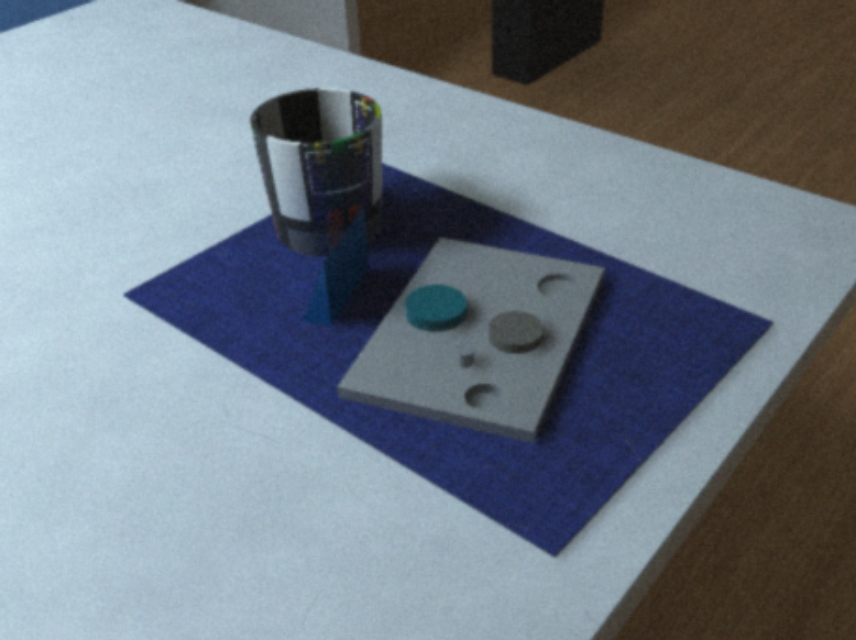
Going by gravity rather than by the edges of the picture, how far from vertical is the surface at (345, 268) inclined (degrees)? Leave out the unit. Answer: 0
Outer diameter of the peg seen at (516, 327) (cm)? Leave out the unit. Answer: 3.7
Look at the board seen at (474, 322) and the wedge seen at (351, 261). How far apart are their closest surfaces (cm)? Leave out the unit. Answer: 3.7
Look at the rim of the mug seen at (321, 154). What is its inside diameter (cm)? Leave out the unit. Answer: 8.8
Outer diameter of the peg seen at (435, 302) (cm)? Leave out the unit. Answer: 4.3
